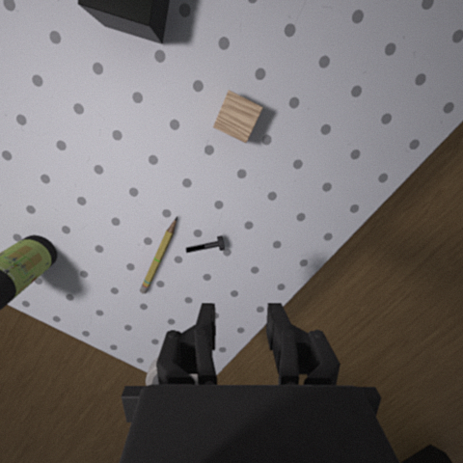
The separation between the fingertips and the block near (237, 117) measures 194 mm.
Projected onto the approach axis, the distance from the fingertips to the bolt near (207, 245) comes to 173 mm.
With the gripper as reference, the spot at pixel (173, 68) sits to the left.
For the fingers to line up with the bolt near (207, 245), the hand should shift 31 mm left.
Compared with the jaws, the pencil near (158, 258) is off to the left.
